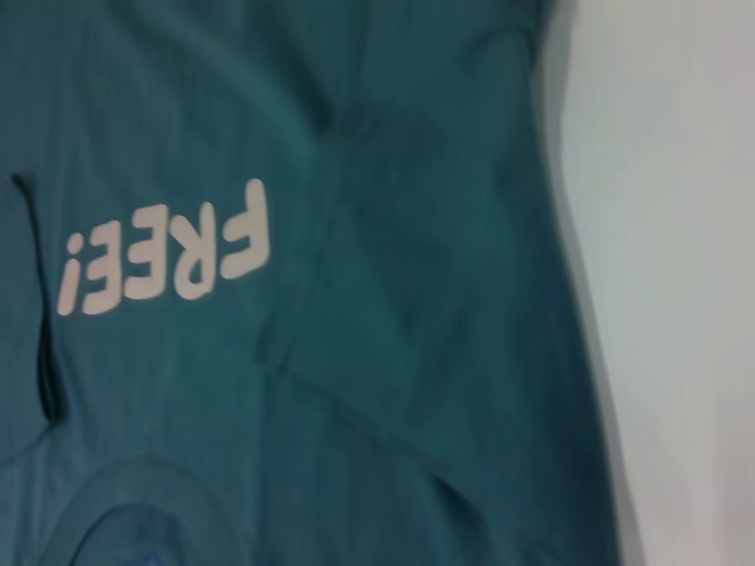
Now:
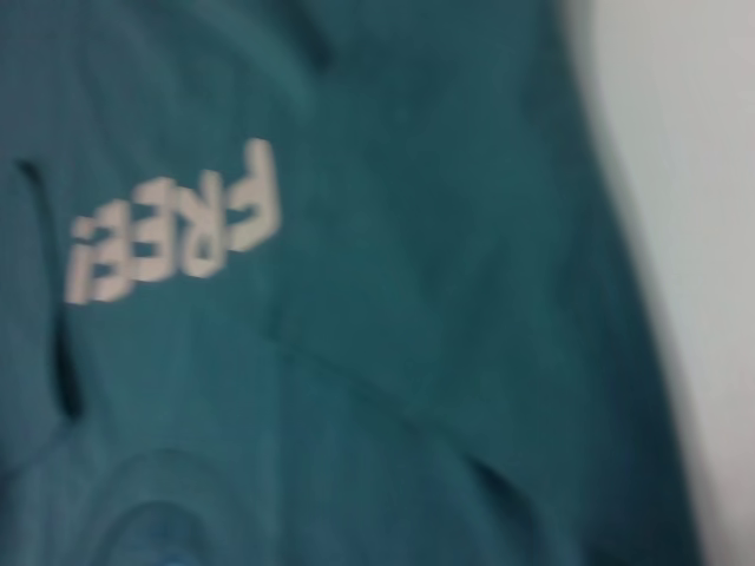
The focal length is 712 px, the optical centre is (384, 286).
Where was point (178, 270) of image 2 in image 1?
[168, 291]
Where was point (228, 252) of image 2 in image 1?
[218, 279]
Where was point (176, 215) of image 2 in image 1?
[171, 240]
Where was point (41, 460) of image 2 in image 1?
[20, 460]
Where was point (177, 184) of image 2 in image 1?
[174, 212]
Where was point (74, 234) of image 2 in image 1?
[70, 249]
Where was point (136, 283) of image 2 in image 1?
[125, 300]
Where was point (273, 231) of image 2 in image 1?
[264, 263]
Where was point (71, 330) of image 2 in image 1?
[57, 339]
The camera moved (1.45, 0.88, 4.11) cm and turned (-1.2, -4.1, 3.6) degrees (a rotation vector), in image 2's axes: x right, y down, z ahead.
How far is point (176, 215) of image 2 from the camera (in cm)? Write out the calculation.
In image 1: (171, 240)
Lens distortion: small
Without the rotation = (171, 240) rotated by (1.2, 4.1, -3.6) degrees = (222, 238)
Disparity in x = 222 - 176 = 46 px
Pixels from centre = 222 - 384 = -162 px
Depth = (focal length · move right - pixels from centre · move ahead) / disparity = (712 · 1.45 - (-162) · 4.11) / 46 = (1032.4 - (-665.82)) / 46 = 1698.22 / 46 = 36.9 cm
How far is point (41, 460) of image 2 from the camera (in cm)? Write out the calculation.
In image 1: (20, 460)
Lens distortion: small
Without the rotation = (20, 460) rotated by (1.2, 4.1, -3.6) degrees = (94, 459)
Disparity in x = 94 - 41 = 53 px
Pixels from centre = 94 - 384 = -290 px
Depth = (focal length · move right - pixels from centre · move ahead) / disparity = (712 · 1.45 - (-290) · 4.11) / 53 = (1032.4 - (-1191.9)) / 53 = 2224.3 / 53 = 42.0 cm
